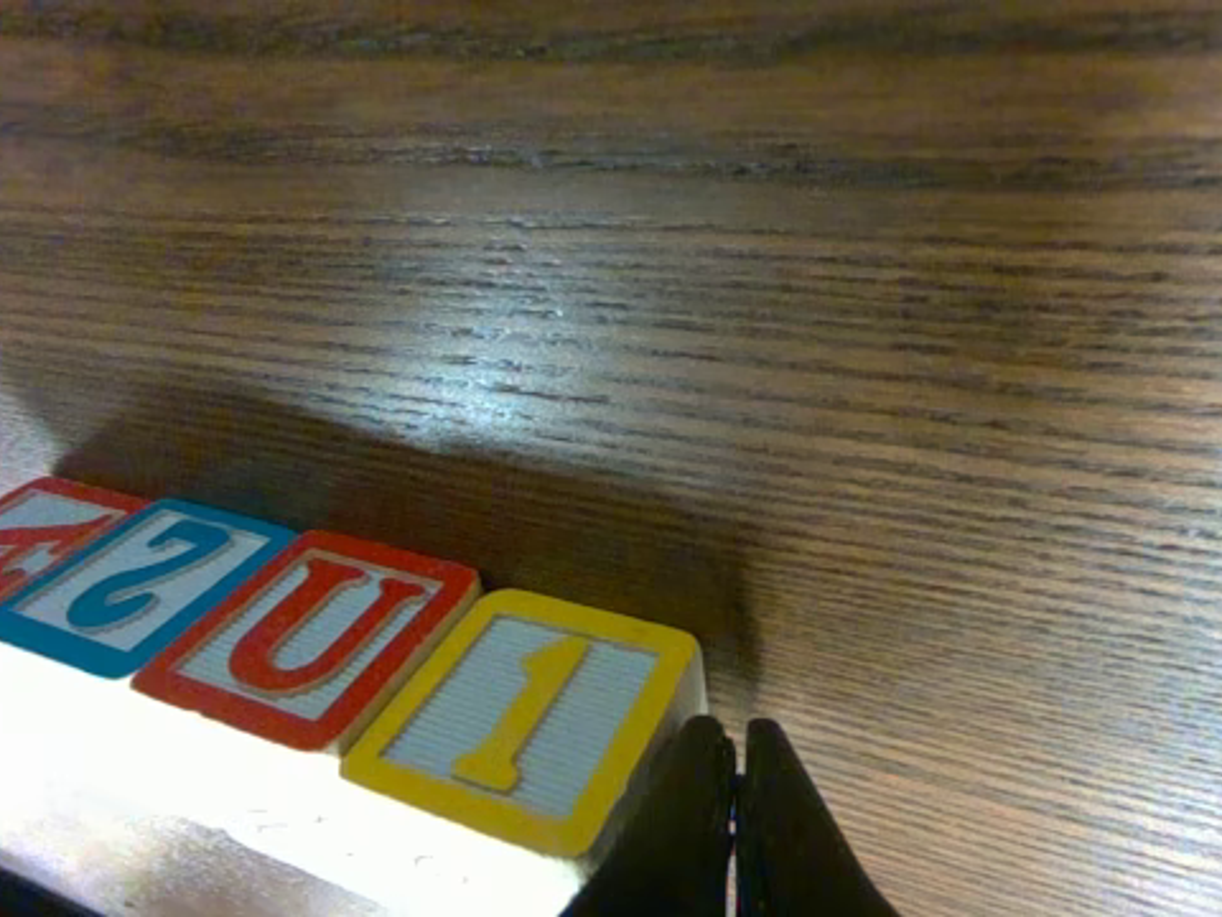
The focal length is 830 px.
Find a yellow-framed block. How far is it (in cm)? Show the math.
Location: (670, 699)
Edge pixels: (456, 819), (617, 615)
Size in pixels = √((617 - 456)² + (819 - 615)²) = 260 px
Actual size ≈ 2.8 cm
Distance from the camera = focal length · actual size / size in pixels = 830 · 2.8 / 260 = 8.9 cm
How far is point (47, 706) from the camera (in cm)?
10.5
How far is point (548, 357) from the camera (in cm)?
8.4
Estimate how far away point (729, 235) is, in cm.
6.9
